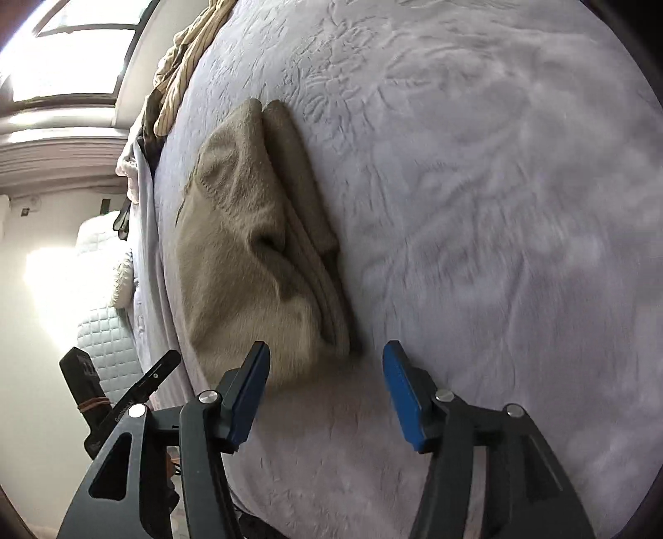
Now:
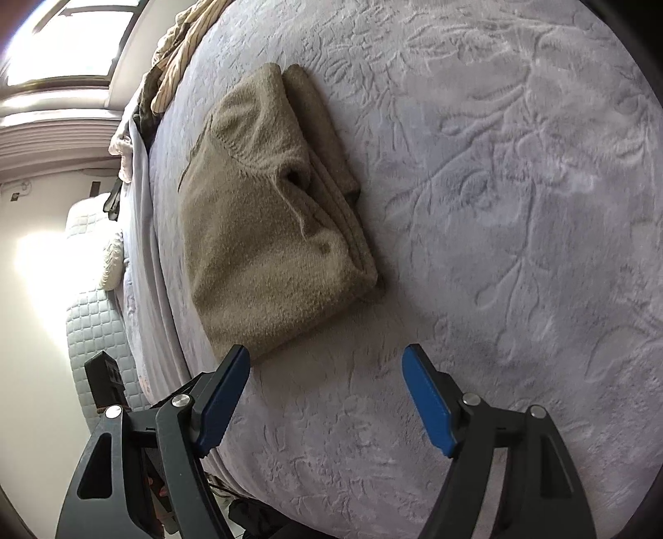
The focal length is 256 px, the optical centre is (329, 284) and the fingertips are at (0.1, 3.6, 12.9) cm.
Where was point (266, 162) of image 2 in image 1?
[241, 222]
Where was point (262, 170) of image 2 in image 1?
[238, 230]
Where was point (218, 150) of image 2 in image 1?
[203, 197]
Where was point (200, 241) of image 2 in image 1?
[192, 288]
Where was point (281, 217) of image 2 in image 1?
[260, 275]
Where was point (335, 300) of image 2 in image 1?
[307, 370]
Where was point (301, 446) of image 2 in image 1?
[292, 480]
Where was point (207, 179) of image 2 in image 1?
[195, 226]
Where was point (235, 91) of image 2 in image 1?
[218, 131]
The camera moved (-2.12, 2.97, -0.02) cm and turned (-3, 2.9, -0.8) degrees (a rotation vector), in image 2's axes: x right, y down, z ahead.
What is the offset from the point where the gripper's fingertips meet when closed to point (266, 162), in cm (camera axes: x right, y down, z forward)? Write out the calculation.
Match in image 1: (241, 222)
Lens distortion: too large to triangulate
Depth by eye: about 15.9 cm
Right of the camera: about -4.4 cm
Down from the camera: about -8.4 cm
Offset = (right, down, depth) - fingertips = (-4.4, -8.4, 15.9) - (0.1, 3.6, 12.9) = (-4.5, -12.0, 3.0) cm
Between the fingers? no
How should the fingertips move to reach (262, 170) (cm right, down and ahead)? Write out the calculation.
Match in image 1: (238, 230)
Lens distortion: too large to triangulate
Depth by eye: about 16.0 cm
Right of the camera: about -4.6 cm
Down from the camera: about -7.9 cm
Offset = (right, down, depth) - fingertips = (-4.6, -7.9, 16.0) - (0.1, 3.6, 12.9) = (-4.7, -11.5, 3.1) cm
Between the fingers? no
